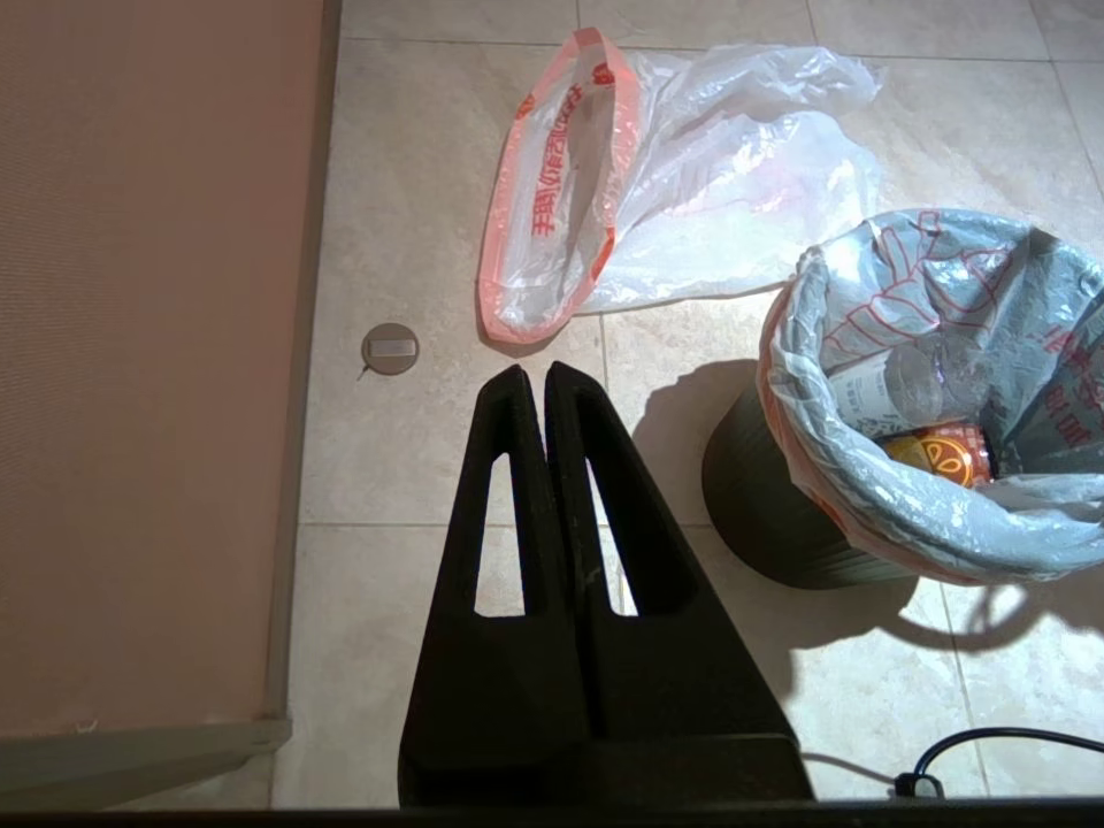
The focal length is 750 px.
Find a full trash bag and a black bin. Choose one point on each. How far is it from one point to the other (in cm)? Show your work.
Full trash bag: at (953, 507), depth ≈ 42.7 cm
Black bin: at (758, 507), depth ≈ 62.3 cm
Difference in the image plane ≈ 4.4 cm
Depth difference = 62.3 - 42.7 = 19.6 cm
Total distance = sqrt(difference in the image plane^2 + depth difference^2) = sqrt(4.4^2 + 19.6^2) = 20.1 cm
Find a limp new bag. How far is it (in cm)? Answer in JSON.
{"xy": [713, 171], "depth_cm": 84.1}
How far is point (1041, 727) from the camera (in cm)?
67.4
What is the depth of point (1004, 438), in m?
0.574
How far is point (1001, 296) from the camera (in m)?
0.527
